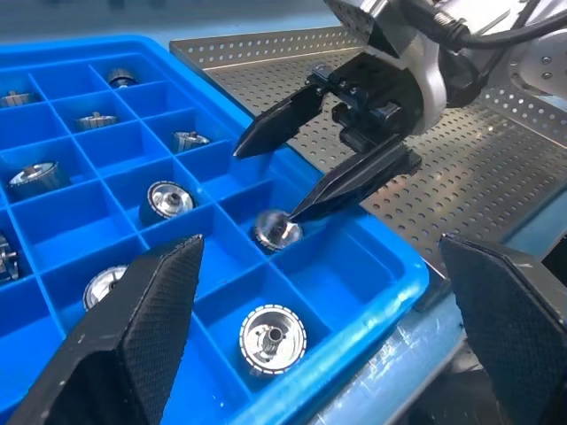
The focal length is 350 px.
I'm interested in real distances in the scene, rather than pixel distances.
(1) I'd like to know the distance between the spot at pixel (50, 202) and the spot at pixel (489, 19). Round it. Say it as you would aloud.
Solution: Eleven inches.
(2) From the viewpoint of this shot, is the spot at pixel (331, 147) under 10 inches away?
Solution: No.
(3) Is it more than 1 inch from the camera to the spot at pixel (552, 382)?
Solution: Yes.
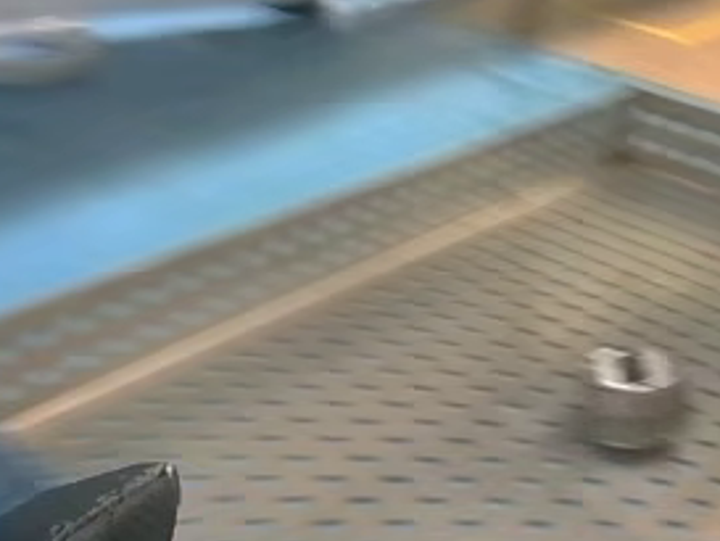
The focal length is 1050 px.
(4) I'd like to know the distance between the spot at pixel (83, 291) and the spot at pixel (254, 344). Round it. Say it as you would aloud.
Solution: Three inches.
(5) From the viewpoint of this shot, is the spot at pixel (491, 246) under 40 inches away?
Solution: Yes.
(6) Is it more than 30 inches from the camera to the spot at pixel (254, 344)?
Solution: No.
